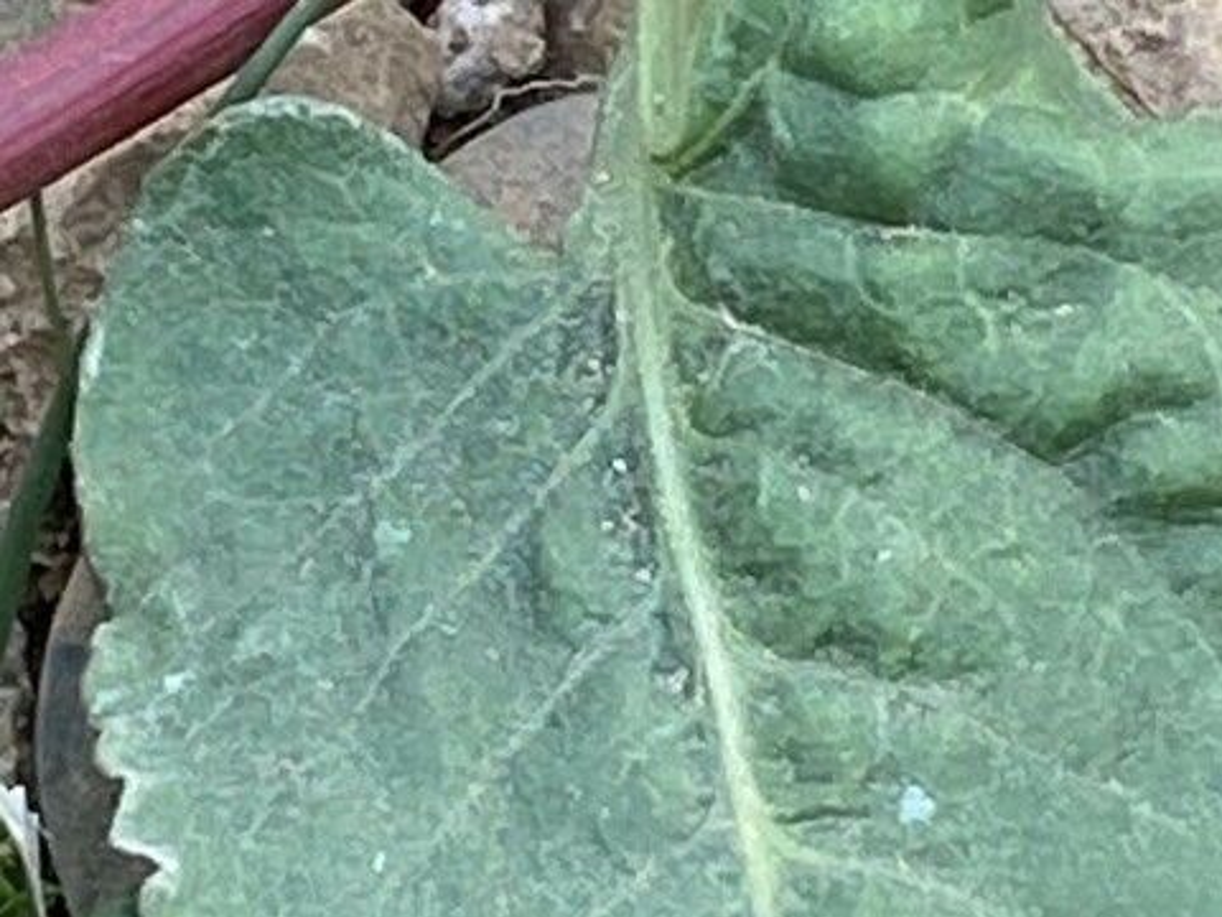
Input: What's the beige rock at <530, 166>'s width (cm)?
Output: The beige rock at <530, 166> is approximately 1.2 centimeters in width.
Input: So how far away from us is the beige rock at <530, 166> in this picture (cm)?
Output: The beige rock at <530, 166> is at a depth of 45.1 centimeters.
